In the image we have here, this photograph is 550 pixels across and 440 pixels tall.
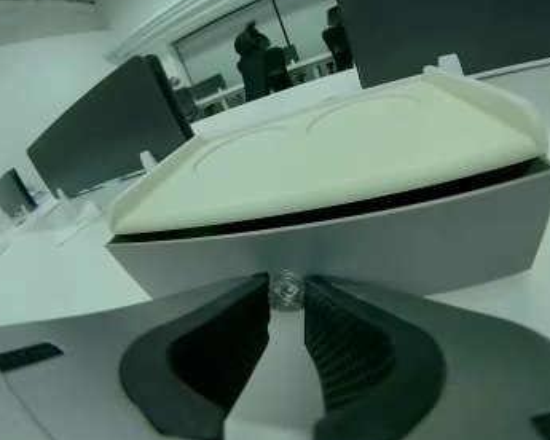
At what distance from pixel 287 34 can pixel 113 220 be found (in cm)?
362.9

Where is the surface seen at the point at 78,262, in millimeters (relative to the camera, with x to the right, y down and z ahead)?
(-287, 77, 311)

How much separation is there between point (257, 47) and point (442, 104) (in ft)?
4.395

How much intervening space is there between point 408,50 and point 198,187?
35.7 cm

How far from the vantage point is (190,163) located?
20.2 centimetres

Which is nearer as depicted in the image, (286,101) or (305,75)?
(286,101)

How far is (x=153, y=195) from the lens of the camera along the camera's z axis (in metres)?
0.166

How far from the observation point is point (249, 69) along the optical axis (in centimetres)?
124.5

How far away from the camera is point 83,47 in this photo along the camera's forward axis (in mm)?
2299

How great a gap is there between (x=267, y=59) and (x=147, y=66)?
3.109ft

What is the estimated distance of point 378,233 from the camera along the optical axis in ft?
0.320

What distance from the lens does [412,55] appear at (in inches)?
10.67

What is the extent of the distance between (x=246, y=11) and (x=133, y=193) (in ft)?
12.324

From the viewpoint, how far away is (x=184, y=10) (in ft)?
7.245

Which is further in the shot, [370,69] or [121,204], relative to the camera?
[370,69]

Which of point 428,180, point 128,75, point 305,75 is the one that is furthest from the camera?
point 305,75

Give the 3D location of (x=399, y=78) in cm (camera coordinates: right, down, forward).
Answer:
(19.8, -21.2, 30.3)

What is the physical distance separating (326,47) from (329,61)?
25.54 inches

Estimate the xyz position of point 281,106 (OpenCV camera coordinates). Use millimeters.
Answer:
(18, -342, 667)

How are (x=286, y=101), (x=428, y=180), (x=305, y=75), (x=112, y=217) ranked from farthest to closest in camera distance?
(x=305, y=75) > (x=286, y=101) > (x=112, y=217) > (x=428, y=180)

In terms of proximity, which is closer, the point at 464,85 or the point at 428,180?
the point at 428,180

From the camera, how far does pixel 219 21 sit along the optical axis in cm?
270.0

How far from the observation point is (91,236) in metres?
0.371
